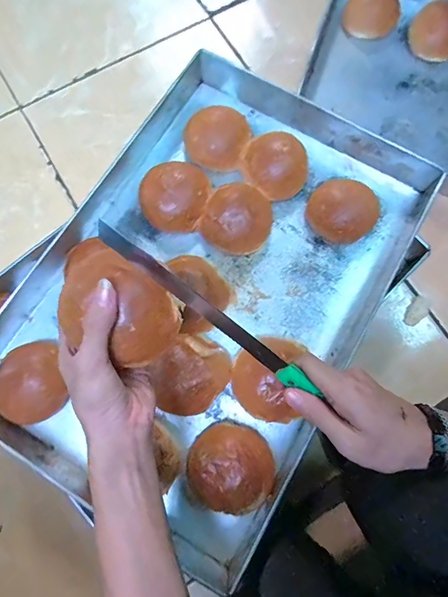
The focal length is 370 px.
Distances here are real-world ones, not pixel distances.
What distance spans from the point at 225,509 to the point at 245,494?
0.038 m

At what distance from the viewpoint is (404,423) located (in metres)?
0.296

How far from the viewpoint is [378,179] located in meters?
0.568

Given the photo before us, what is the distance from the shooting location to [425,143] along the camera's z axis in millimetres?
657

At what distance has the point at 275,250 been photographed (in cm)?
55.0

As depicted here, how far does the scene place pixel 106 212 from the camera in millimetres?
554

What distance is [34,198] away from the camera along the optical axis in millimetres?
625

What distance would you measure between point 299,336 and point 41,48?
2.314 feet

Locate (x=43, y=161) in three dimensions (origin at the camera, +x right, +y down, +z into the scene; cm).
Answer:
(-31.2, -23.6, 64.0)

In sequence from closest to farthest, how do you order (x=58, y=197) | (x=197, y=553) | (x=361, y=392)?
(x=361, y=392)
(x=197, y=553)
(x=58, y=197)

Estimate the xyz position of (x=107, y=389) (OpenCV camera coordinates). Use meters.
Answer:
(-0.090, 0.070, 0.287)

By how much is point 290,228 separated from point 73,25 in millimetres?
585

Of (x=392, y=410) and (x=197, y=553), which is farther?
(x=197, y=553)

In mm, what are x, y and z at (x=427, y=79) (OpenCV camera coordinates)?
(381, -411, 694)

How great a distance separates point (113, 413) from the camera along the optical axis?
290 mm

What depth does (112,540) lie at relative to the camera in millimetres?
277

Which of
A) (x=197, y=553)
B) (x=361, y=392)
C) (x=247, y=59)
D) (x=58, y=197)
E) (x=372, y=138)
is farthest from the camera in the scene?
(x=247, y=59)

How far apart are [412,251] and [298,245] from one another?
7.77 inches

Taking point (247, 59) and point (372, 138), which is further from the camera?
point (247, 59)

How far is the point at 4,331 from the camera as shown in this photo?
500 millimetres

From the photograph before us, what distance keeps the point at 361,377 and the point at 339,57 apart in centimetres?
63.6

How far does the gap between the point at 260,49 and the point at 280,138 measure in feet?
1.002

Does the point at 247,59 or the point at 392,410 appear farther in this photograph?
the point at 247,59
